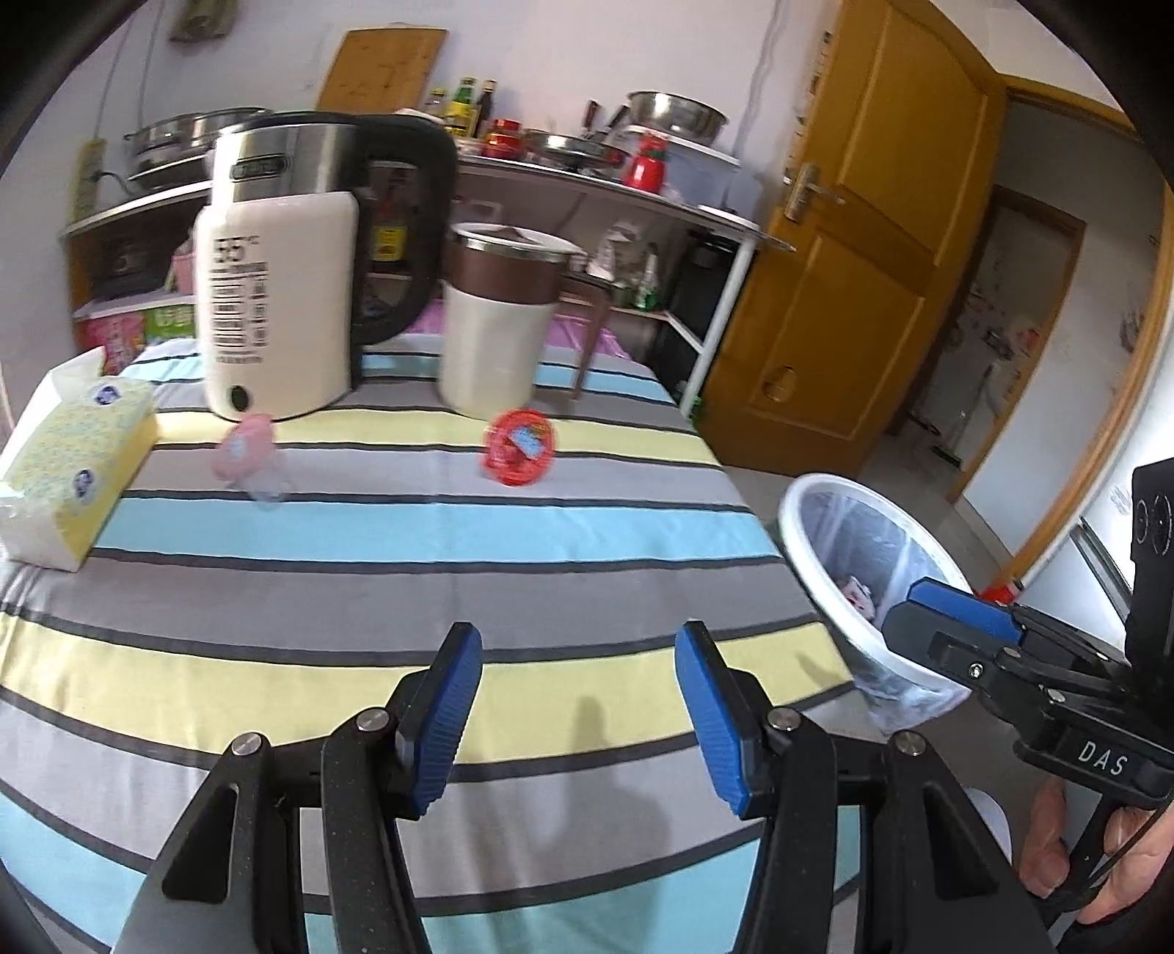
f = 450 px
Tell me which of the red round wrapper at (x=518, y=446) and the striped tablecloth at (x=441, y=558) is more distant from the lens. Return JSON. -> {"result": "red round wrapper"}
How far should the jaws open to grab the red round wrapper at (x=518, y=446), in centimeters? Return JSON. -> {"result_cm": 4.6}
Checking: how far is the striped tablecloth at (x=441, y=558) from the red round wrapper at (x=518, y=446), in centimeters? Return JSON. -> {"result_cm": 8.7}
